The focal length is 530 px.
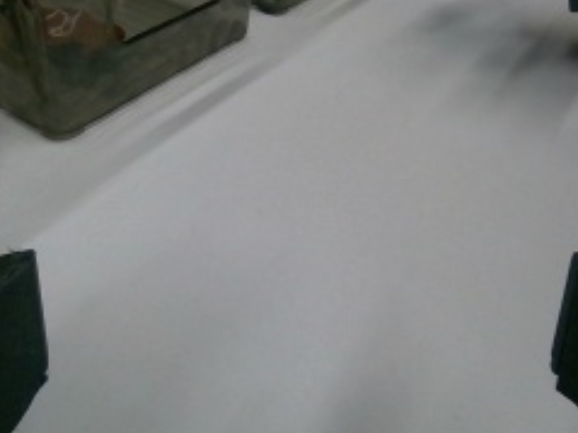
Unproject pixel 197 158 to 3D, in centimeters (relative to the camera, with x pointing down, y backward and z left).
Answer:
(-2.6, -23.1, 4.1)

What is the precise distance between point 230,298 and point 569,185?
0.591 ft

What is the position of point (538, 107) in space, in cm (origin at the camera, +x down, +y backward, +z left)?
(-6.2, -31.3, -14.2)

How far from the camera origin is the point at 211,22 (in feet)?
0.92

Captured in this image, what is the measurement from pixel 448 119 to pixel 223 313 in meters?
0.18

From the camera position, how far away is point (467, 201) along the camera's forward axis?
0.786ft

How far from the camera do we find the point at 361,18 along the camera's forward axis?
0.37 m

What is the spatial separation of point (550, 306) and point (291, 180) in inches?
4.42

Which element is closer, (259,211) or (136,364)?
(136,364)

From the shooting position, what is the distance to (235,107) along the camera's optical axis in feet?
0.87

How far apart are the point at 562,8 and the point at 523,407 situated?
1.234 ft

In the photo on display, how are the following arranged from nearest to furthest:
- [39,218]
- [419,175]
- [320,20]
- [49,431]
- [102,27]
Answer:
[49,431] < [39,218] < [102,27] < [419,175] < [320,20]

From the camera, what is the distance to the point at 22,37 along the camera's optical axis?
19.3cm

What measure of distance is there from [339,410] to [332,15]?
0.926 ft

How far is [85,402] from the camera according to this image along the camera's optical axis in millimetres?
144

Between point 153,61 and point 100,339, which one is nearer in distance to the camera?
point 100,339

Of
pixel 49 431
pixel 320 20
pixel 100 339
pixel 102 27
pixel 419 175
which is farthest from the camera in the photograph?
pixel 320 20

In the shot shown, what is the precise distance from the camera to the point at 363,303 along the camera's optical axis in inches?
7.38

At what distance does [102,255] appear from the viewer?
0.602 ft

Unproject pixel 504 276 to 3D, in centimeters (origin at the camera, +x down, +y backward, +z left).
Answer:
(2.4, -20.9, -8.3)

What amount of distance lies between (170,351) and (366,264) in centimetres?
8.1

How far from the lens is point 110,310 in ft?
0.55

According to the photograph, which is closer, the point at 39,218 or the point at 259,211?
the point at 39,218
